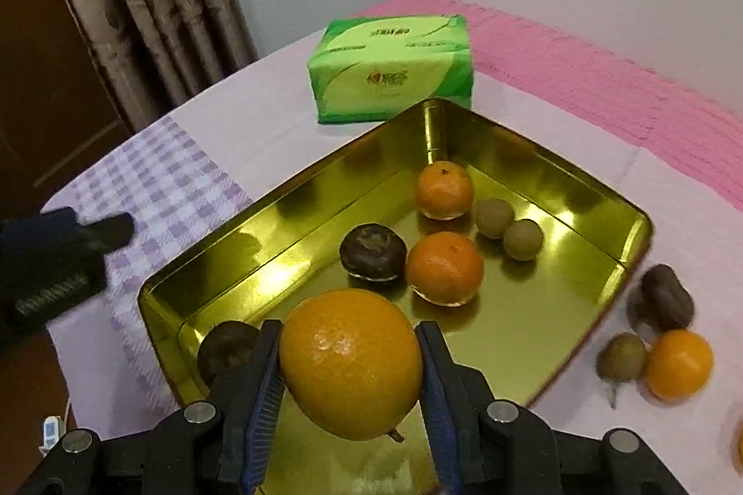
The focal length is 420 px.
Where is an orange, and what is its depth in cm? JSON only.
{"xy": [350, 351], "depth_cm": 9.6}
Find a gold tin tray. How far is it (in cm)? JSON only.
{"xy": [330, 493], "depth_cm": 17.2}
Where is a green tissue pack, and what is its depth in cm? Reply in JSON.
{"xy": [372, 68], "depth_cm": 31.3}
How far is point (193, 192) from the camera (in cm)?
33.6
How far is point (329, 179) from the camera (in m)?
0.265
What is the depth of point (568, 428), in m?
0.169
